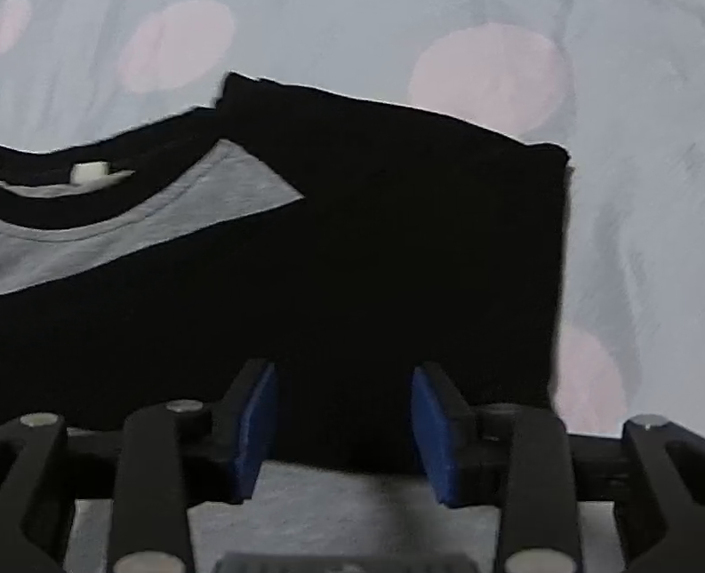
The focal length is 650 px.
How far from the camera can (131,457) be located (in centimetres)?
8.1

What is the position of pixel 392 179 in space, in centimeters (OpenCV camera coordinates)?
(1.6, -4.1, 25.8)

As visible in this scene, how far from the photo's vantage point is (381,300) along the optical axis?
0.240m

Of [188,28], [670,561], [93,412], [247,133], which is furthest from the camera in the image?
[188,28]

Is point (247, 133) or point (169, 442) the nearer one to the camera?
point (169, 442)

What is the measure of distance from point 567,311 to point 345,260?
0.084 m

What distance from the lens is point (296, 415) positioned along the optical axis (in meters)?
0.233

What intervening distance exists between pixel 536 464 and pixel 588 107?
216 millimetres

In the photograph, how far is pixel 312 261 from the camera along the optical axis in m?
0.254

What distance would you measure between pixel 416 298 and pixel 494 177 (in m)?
0.056

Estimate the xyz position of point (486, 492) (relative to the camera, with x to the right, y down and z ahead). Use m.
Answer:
(0.020, 0.030, 0.094)

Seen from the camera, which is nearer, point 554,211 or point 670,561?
point 670,561

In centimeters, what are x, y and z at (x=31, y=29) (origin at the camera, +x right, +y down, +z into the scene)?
(-22.1, -17.2, 39.5)

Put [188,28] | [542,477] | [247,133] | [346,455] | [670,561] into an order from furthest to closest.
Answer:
[188,28], [247,133], [346,455], [542,477], [670,561]

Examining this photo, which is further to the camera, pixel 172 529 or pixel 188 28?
pixel 188 28

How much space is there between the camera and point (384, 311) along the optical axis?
0.780 feet

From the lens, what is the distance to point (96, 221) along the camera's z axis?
293 mm

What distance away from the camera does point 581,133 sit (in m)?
0.256

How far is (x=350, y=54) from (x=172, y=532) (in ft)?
0.909

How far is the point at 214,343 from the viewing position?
9.94 inches

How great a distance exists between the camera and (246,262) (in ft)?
0.860

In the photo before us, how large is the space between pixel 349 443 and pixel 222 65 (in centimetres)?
20.6
